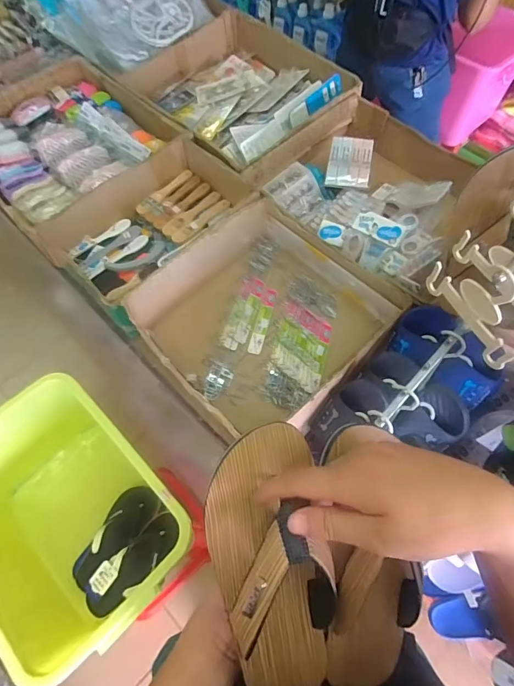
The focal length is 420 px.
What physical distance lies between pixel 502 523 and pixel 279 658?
0.791 ft

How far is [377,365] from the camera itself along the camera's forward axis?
2.603 ft

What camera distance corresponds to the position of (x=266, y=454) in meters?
0.349

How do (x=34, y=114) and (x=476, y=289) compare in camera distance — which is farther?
(x=34, y=114)

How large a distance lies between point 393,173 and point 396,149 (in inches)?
2.46

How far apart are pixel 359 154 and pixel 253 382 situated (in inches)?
27.43

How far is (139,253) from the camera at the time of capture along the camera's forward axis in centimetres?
106.3

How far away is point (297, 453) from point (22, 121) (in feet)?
4.533

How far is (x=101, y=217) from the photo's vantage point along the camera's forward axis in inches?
42.19

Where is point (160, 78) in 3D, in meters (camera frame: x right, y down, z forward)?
(-0.311, -0.853, 1.345)

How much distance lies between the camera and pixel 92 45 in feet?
4.302

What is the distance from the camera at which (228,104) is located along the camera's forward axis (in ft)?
4.094

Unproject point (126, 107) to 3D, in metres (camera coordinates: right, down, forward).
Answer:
(-0.405, -0.729, 1.289)

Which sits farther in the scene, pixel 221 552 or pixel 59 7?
pixel 59 7

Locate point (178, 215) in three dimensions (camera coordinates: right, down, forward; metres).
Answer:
(-0.207, -0.336, 1.099)

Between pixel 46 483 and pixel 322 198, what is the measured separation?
1061mm

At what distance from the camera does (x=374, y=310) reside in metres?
0.945

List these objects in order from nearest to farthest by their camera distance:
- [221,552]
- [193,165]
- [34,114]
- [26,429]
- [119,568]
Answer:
[221,552], [119,568], [26,429], [193,165], [34,114]

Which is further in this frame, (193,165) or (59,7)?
(59,7)

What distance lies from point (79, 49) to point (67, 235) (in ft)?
2.444

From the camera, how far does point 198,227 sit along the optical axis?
1.079 meters

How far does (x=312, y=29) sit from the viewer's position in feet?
7.745

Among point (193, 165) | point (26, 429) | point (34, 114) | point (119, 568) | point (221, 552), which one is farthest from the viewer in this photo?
point (34, 114)
